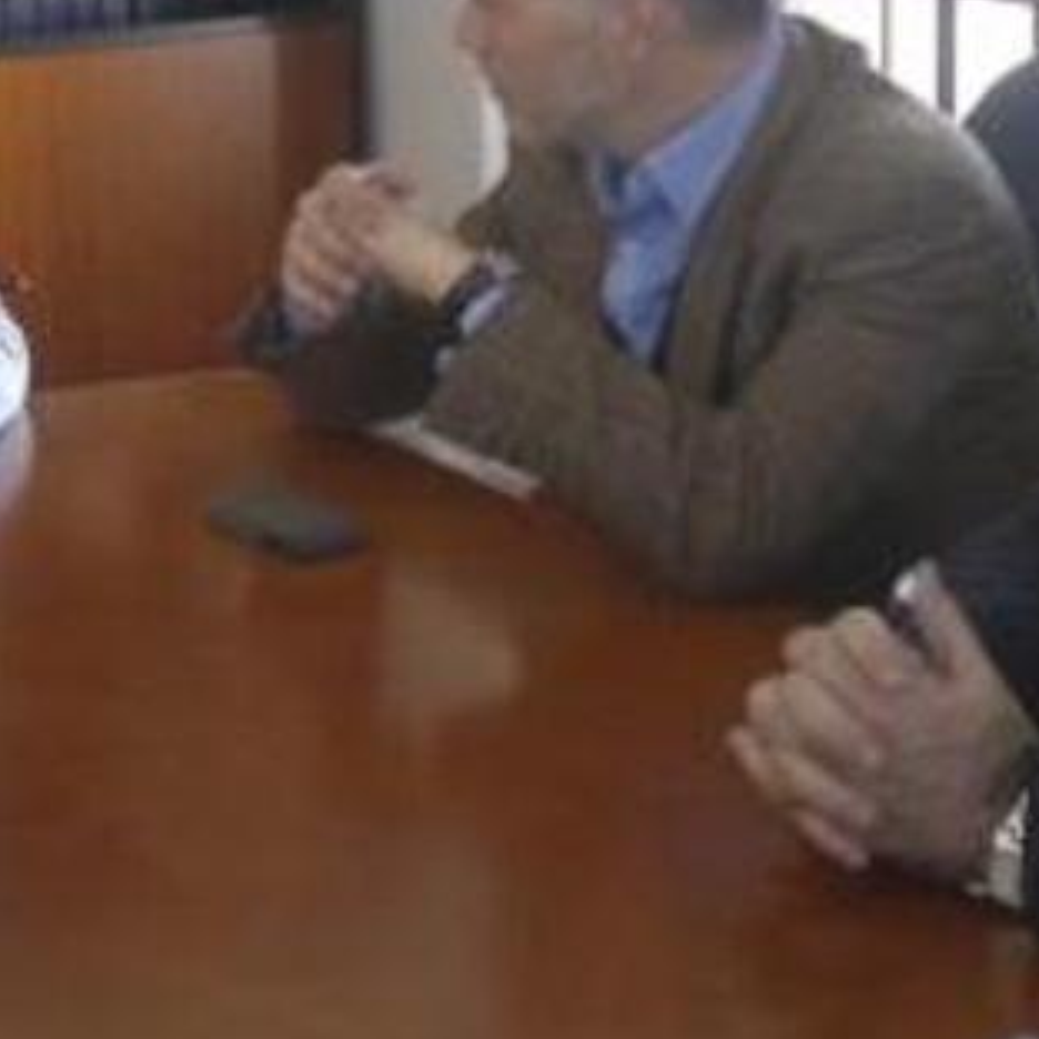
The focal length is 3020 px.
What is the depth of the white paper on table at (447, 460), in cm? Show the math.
Edges: (383, 422), (534, 497)
Real size across the view ≈ 12.0 cm
Size in pixels = sqrt((534 - 383)^2 + (497 - 422)^2) = 169 px
Depth = focal length * real size / size in pixels = 3020 * 12.0 / 169 = 214.4 cm
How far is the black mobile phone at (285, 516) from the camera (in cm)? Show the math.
Edges: (214, 497), (358, 549)
Real size across the view ≈ 10.0 cm
Size in pixels = sqrt((358 - 214)^2 + (549 - 497)^2) = 153 px
Depth = focal length * real size / size in pixels = 3020 * 10.0 / 153 = 197.4 cm
